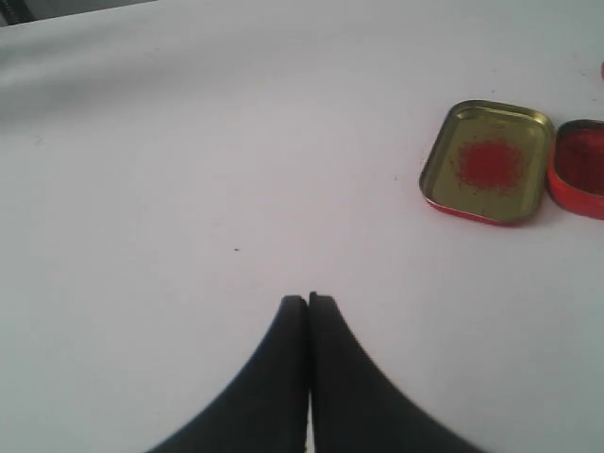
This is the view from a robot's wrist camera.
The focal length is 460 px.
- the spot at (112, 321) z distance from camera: 33.6cm
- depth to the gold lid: 38.4cm
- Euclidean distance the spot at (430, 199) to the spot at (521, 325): 11.1cm
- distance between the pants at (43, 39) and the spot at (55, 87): Can't see any pants
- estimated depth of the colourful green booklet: No colourful green booklet visible
